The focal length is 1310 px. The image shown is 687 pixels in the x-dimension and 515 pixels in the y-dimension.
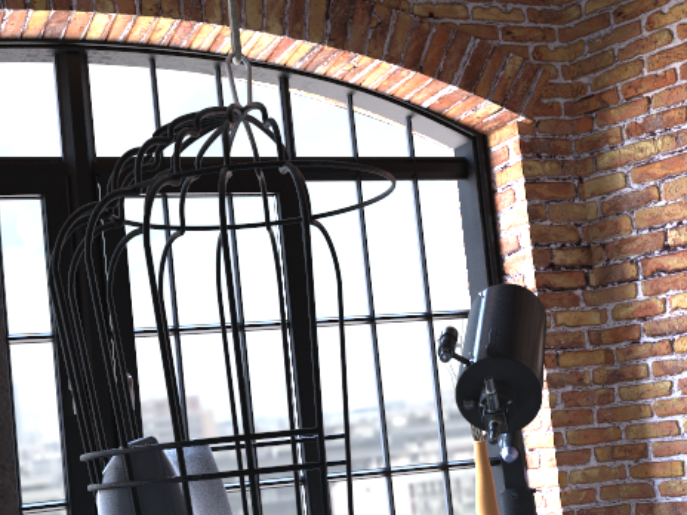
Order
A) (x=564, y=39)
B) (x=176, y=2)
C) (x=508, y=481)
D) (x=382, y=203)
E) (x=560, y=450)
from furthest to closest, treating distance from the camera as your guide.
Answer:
(x=382, y=203) > (x=564, y=39) > (x=560, y=450) > (x=176, y=2) > (x=508, y=481)

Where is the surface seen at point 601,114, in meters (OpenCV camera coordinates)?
(0.88, -0.48, 4.52)

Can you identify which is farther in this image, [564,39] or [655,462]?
[564,39]

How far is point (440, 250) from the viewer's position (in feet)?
140

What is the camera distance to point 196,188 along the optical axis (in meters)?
4.27

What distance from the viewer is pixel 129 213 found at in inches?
1660

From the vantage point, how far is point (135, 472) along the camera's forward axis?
2263mm

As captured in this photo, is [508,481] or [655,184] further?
[655,184]

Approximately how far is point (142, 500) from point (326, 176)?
236cm

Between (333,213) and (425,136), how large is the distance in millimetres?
2117

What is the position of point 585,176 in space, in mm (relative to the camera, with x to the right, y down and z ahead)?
(835, -276, 4564)

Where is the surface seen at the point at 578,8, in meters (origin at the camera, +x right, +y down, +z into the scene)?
(0.81, -0.86, 4.61)

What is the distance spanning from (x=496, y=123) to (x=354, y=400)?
123 ft

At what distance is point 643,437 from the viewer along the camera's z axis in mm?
4339

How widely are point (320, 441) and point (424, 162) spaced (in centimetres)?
258

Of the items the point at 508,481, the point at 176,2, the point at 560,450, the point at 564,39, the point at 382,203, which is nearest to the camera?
the point at 508,481

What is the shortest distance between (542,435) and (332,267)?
125 ft

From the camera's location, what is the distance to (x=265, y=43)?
4.24 m

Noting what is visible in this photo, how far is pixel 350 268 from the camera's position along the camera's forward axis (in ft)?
140

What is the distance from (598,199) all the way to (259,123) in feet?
6.98

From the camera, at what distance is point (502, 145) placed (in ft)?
15.1

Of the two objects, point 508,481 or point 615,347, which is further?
point 615,347

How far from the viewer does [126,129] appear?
1678 inches
